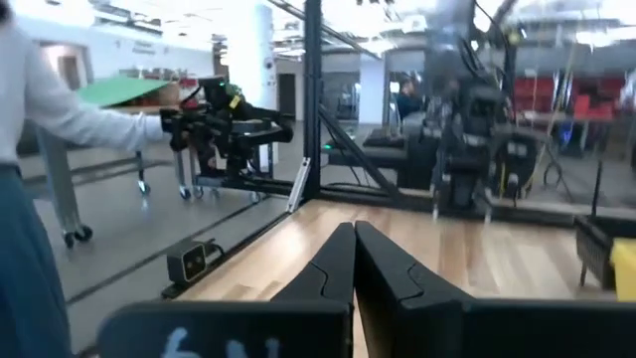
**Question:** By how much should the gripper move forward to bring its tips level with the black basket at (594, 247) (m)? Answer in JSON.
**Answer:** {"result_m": 0.226}

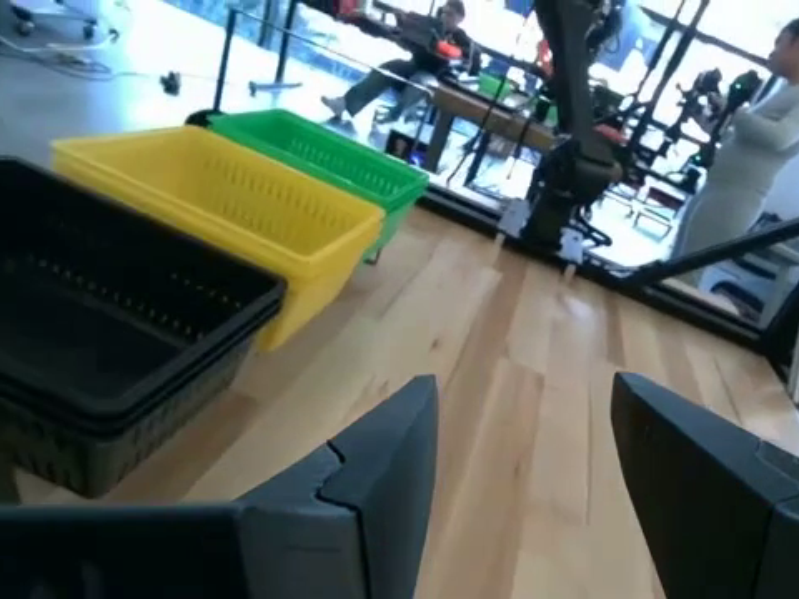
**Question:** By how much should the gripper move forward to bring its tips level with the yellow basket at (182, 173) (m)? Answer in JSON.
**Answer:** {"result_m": 0.275}

